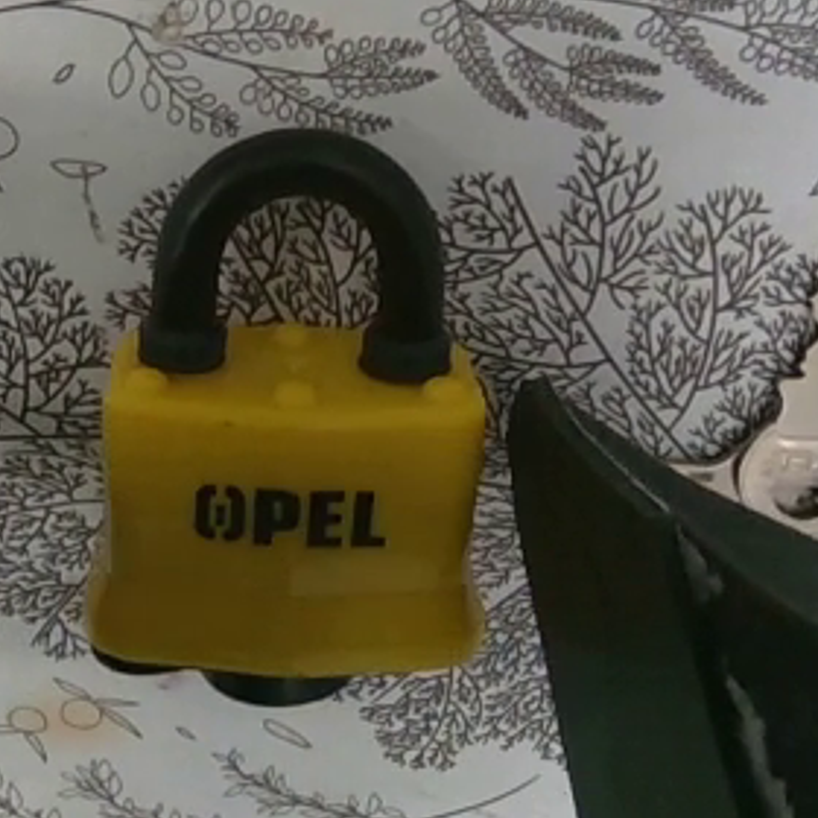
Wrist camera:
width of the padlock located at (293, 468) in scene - 43 mm
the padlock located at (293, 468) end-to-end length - 70 mm
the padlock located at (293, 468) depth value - 127 mm
